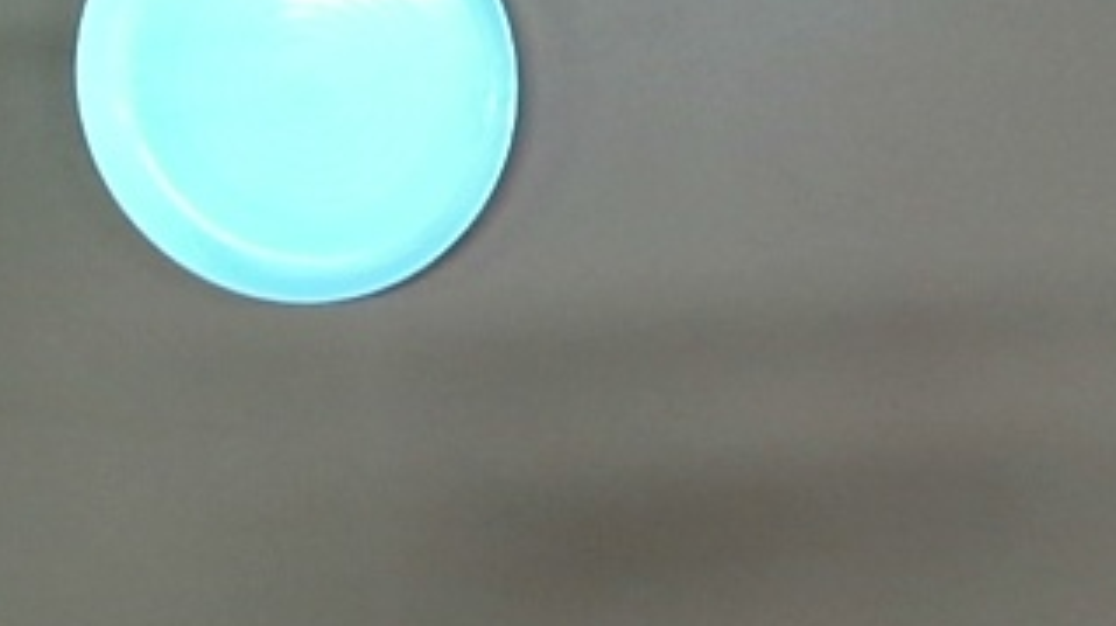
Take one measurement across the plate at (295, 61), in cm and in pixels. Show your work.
Real span: about 18.5 cm
Edge pixels: (78, 78), (516, 78)
Apparent span = 516 - 78 = 438 px
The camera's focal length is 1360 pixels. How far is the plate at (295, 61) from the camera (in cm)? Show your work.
Depth = focal length * real span / apparent span = 1360 * 18.5 / 438 = 57.4 cm
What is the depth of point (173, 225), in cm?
58.5
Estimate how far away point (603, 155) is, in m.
0.588
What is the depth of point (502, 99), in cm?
57.3
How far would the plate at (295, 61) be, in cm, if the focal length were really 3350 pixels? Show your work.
Depth = focal length * real span / apparent span = 3350 * 18.5 / 438 = 141.5 cm
